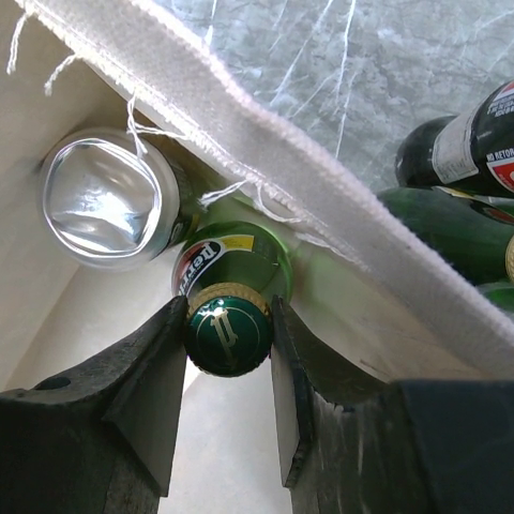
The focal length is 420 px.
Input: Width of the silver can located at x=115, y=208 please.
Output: approx. 5.3 cm
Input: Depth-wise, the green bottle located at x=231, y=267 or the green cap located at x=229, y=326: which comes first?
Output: the green cap
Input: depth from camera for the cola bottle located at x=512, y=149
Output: approx. 18.1 cm
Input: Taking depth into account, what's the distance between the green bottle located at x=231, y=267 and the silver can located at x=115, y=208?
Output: approx. 5.4 cm
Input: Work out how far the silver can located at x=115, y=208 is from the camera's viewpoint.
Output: approx. 15.6 cm
